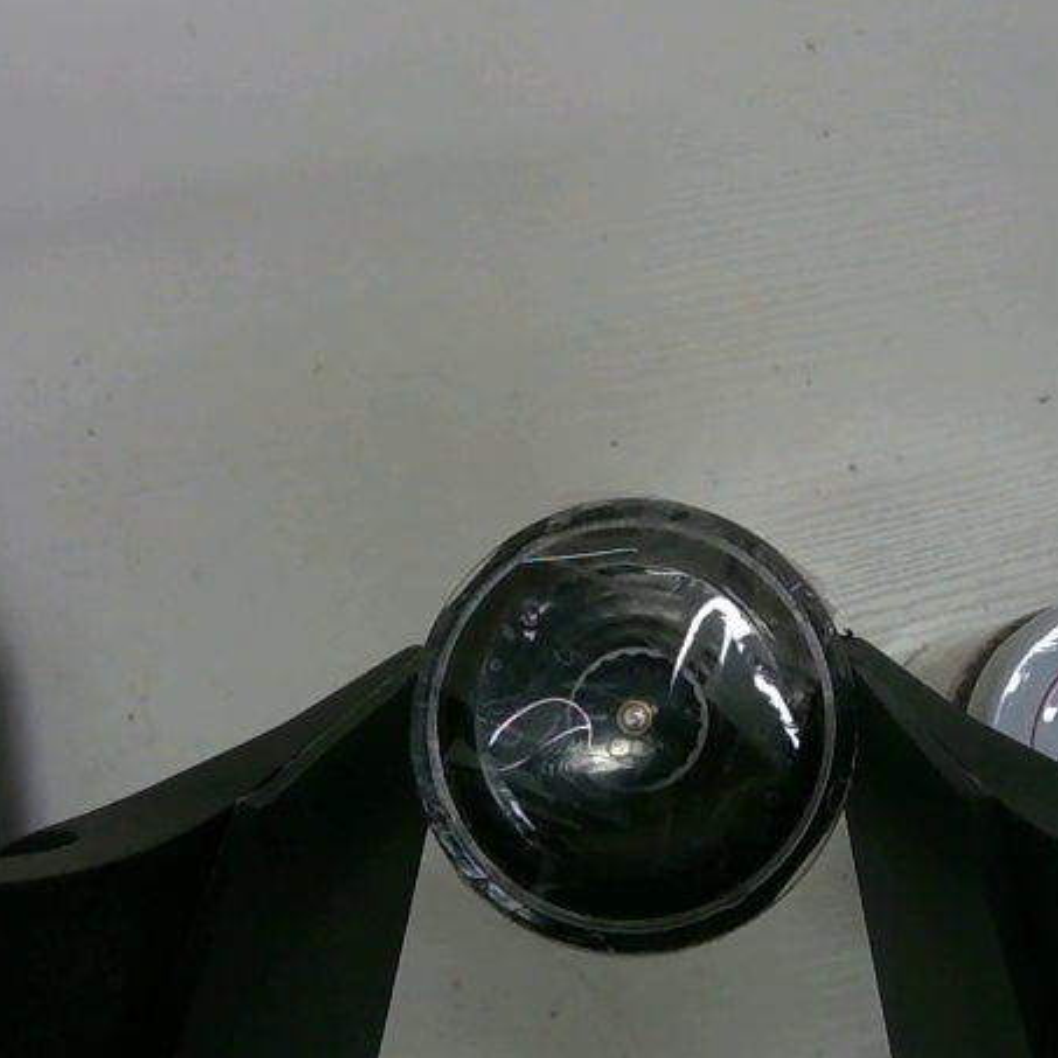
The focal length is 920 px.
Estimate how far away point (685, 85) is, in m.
0.294
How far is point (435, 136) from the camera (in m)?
0.292
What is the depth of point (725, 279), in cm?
28.0
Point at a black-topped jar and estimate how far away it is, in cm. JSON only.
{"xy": [634, 741], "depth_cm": 12.2}
